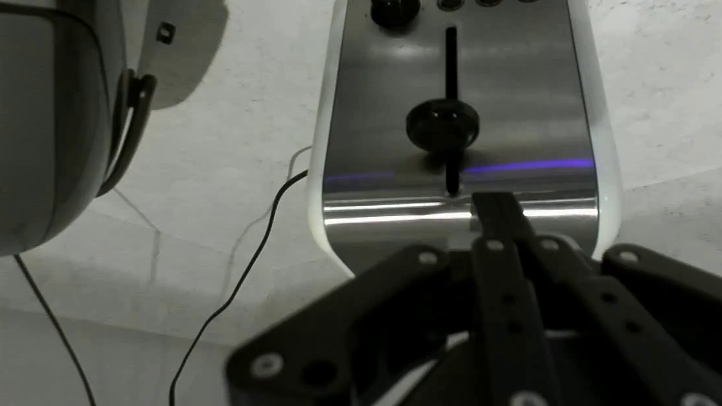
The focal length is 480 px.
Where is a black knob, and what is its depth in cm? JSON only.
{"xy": [396, 4], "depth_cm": 27.0}
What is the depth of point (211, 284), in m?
0.83
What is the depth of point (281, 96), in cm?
44.5
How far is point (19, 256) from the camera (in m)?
0.64
